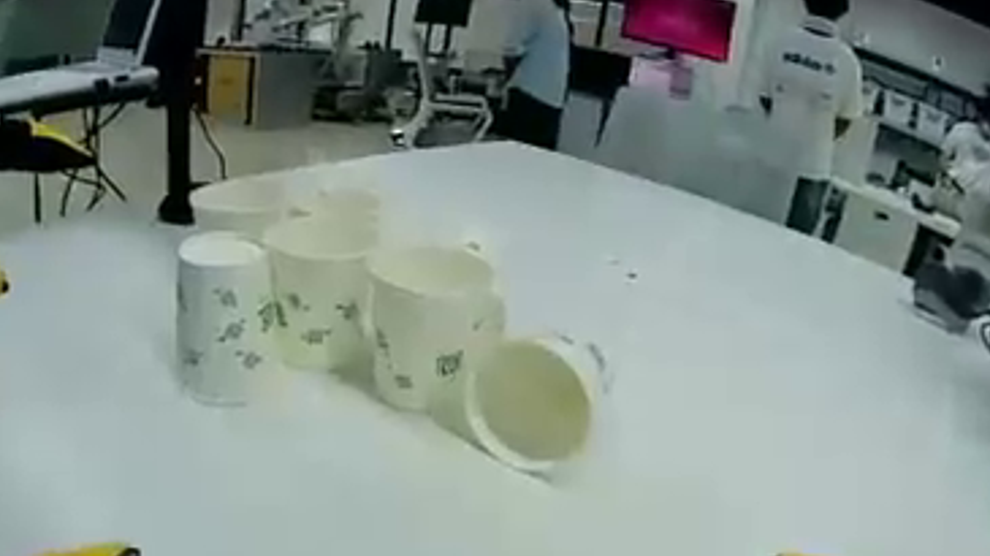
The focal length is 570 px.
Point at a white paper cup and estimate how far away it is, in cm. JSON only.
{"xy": [321, 250], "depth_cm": 33.6}
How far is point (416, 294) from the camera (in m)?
0.301
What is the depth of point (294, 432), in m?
0.302
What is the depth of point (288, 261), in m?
0.324
